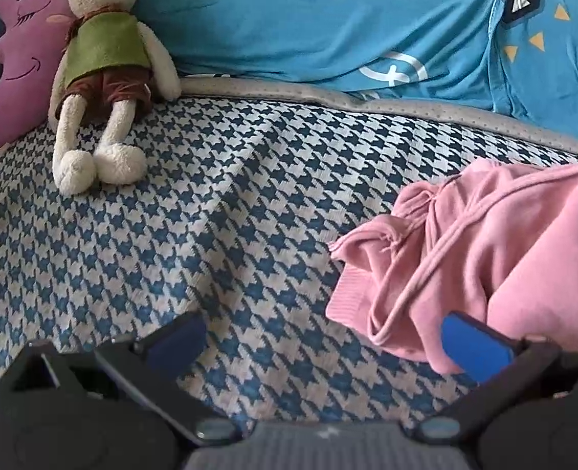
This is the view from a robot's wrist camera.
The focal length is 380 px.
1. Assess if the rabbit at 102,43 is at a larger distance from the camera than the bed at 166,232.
Yep.
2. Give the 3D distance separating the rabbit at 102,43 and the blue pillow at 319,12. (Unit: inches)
That's roughly 9.9 inches.
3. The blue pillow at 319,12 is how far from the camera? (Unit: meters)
Estimated at 0.374 meters.
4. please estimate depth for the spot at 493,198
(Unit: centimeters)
Approximately 17.3 centimeters.
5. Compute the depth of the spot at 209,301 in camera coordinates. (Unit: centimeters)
The spot at 209,301 sits about 25.2 centimeters away.
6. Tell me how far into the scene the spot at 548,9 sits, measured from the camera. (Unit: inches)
About 11.1 inches.
